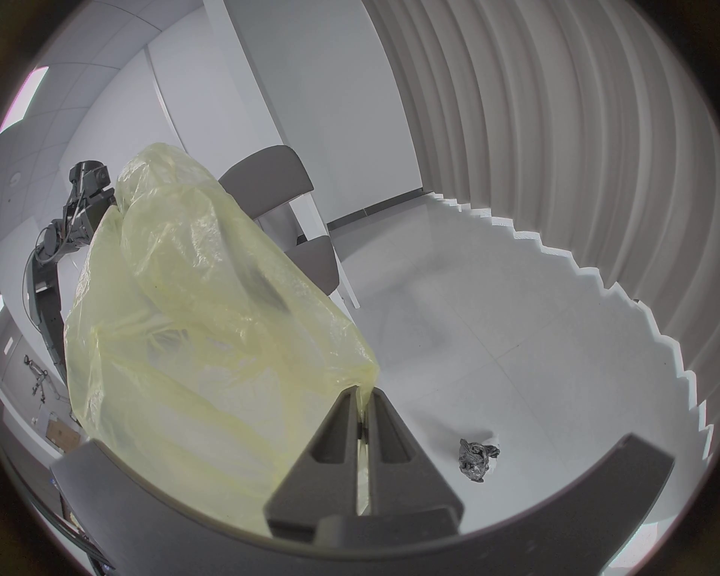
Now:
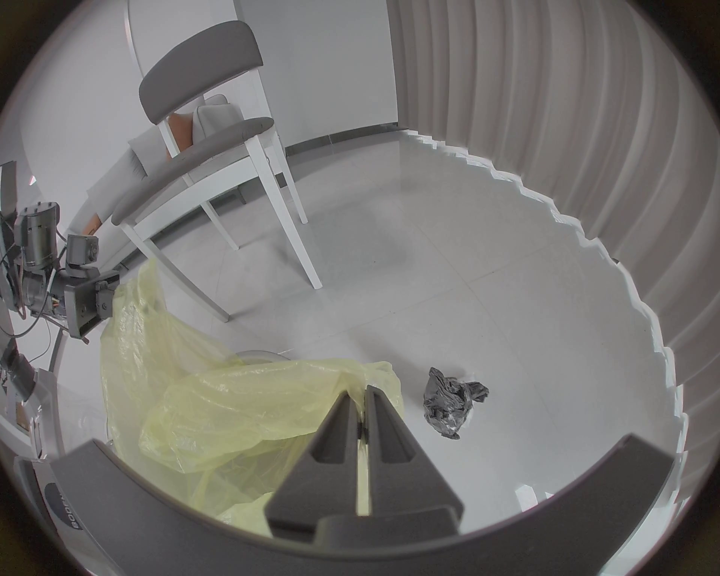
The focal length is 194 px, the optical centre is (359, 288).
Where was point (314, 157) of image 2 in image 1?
[354, 232]
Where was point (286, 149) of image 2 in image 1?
[327, 224]
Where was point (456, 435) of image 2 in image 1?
[481, 480]
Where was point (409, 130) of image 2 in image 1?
[434, 193]
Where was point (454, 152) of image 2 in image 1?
[479, 213]
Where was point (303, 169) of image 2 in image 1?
[346, 245]
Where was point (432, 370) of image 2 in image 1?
[461, 440]
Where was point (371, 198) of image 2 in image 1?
[410, 280]
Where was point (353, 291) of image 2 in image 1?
[404, 373]
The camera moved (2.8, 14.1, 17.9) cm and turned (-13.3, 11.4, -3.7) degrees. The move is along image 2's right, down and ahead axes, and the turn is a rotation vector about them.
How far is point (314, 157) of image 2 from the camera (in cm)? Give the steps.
Same point in image 1: (354, 232)
Lens distortion: too large to triangulate
Estimated depth ≈ 135.8 cm
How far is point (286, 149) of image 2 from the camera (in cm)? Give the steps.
Same point in image 1: (327, 224)
Lens distortion: too large to triangulate
Estimated depth ≈ 145.7 cm
